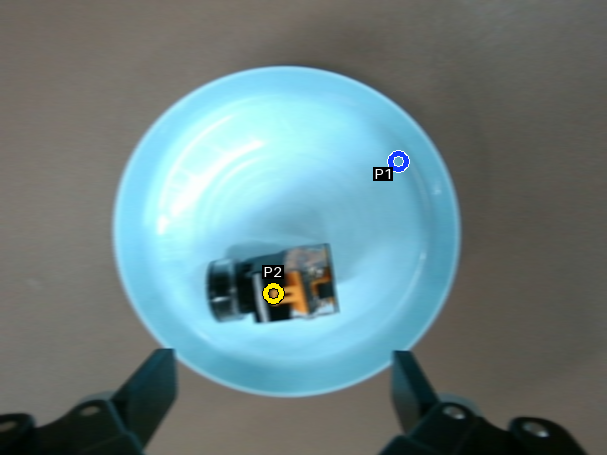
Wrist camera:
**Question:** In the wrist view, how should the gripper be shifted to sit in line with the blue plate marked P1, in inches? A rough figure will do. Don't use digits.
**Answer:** two inches to the right; four inches up

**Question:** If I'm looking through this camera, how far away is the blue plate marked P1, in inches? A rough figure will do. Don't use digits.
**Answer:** eight inches

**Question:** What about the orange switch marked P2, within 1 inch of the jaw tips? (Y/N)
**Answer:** N

